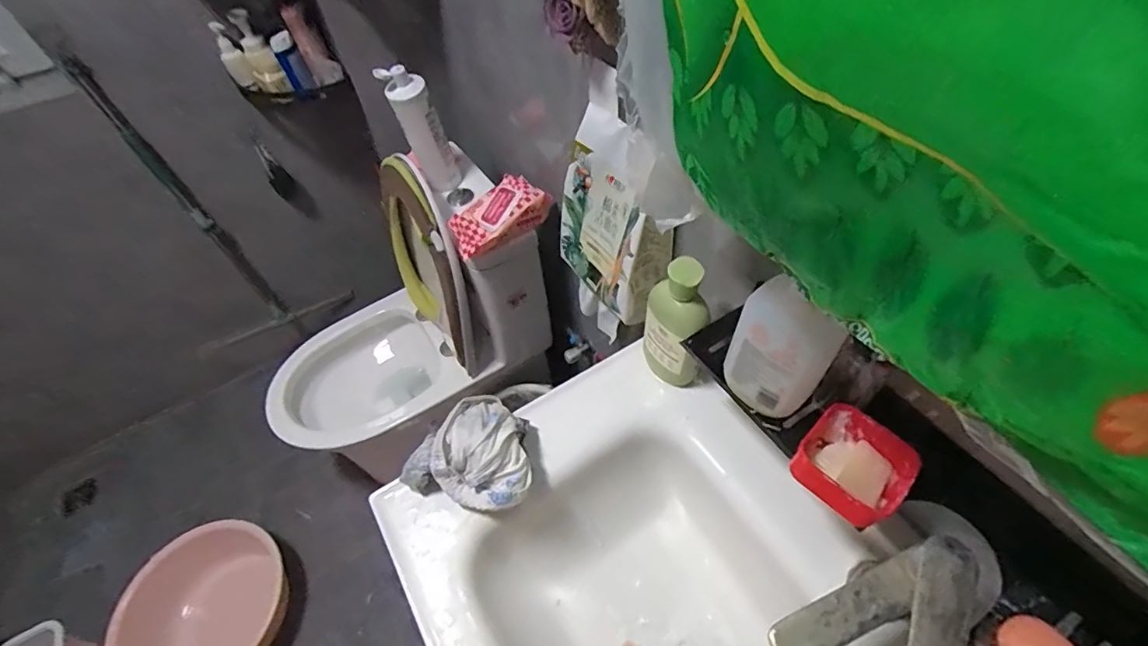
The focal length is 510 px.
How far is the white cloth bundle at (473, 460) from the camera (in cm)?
62.8
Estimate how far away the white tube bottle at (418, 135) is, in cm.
99.0
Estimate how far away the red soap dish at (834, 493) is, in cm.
46.5
